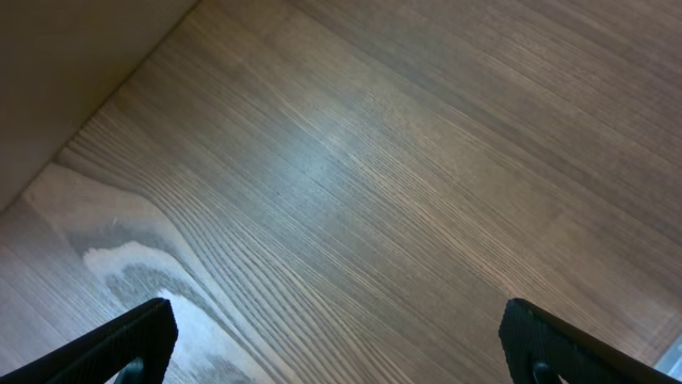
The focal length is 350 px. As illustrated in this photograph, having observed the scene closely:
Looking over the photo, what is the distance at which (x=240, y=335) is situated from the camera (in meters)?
0.349

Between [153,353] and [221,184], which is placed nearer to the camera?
[153,353]

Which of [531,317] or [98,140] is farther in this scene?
[98,140]

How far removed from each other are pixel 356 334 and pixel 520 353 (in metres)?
0.272

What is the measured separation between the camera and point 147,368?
0.273ft

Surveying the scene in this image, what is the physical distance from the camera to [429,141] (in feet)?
1.193

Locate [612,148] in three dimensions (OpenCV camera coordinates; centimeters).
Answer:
(27.2, -4.4, 34.5)

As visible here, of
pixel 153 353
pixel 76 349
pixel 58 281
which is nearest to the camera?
pixel 76 349

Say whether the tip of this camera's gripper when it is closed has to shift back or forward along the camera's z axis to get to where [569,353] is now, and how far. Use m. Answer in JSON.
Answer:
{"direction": "back", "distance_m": 0.027}

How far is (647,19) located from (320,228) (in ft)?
1.347

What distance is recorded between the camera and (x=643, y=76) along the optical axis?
35.4 cm

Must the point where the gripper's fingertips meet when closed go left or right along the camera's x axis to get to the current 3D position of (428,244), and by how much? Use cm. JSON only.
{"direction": "right", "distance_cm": 8.7}

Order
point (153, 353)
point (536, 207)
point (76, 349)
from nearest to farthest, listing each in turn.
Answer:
point (76, 349) < point (153, 353) < point (536, 207)

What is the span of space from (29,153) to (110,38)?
155 mm

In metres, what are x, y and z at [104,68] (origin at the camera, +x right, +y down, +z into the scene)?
(-0.265, -0.138, 0.382)

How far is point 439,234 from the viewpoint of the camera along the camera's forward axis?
13.66 inches

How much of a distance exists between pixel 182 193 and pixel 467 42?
35.5 centimetres

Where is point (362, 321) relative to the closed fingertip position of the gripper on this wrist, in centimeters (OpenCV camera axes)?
(2.1, 9.3, 24.5)

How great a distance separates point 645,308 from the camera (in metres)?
0.319

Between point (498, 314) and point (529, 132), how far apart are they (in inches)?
7.29

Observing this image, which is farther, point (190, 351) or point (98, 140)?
point (98, 140)

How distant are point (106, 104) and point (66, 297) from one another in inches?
8.78

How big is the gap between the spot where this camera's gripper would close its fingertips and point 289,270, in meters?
0.269

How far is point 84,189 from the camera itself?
1.287 feet

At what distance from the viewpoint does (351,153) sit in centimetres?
36.9

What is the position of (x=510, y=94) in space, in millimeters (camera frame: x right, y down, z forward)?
(178, -104, 364)

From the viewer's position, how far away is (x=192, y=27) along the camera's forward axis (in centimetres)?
41.4
